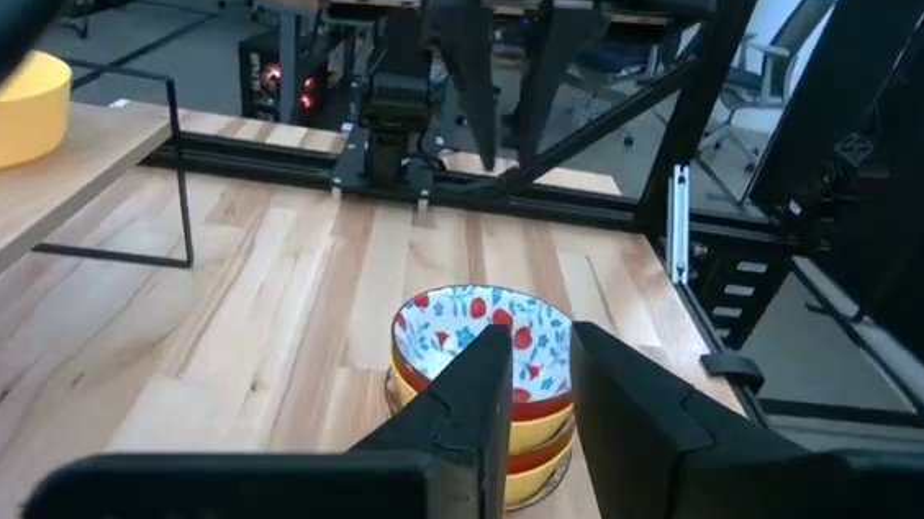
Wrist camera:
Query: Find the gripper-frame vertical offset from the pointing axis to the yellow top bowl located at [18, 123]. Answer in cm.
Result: The gripper's vertical error to the yellow top bowl located at [18, 123], expressed in its own frame, is 2.4 centimeters up.
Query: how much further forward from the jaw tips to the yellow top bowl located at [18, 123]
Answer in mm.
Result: The axial distance from the jaws to the yellow top bowl located at [18, 123] is 218 millimeters.
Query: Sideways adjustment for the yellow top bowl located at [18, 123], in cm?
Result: Laterally, the yellow top bowl located at [18, 123] lies away from the gripper tips by 29.1 centimeters to the left.
